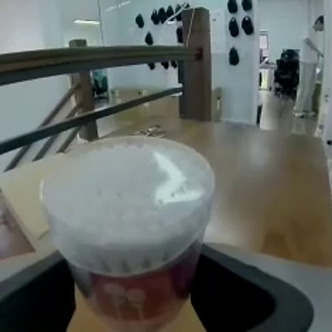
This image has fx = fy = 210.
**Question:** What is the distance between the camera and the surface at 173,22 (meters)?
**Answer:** 3.08

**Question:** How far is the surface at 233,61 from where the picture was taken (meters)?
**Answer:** 2.95

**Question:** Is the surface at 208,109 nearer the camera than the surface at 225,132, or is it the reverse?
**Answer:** surface at 225,132

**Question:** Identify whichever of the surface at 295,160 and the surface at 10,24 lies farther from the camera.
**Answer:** surface at 10,24

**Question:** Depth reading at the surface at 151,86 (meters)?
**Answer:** 3.80

